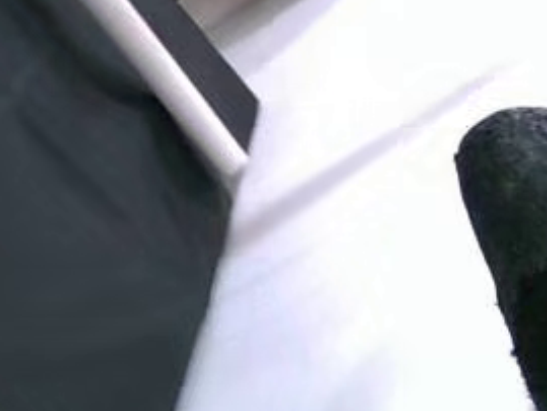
### So how far is the spot at pixel (167, 100) from the spot at pixel (545, 361)? Measure in cm. Leave out the unit.
72.0

### I'd like to know the distance between the spot at pixel (477, 165) and the spot at pixel (487, 130). Measure in cm. Leave out the unit.
0.4

### depth of the spot at pixel (545, 361)
Measure in cm. Leave out the unit.
8.8

### Where along the depth axis is the spot at pixel (167, 100), counting from the camera? Measure in cm. Leave out the unit.
78.7

### does the spot at pixel (477, 165) sit further than 5 centimeters away from the lens
Yes

### Tell me how far into the scene the spot at pixel (487, 130) sits, measured from the camera. Measure in cm. Leave out the unit.
10.0

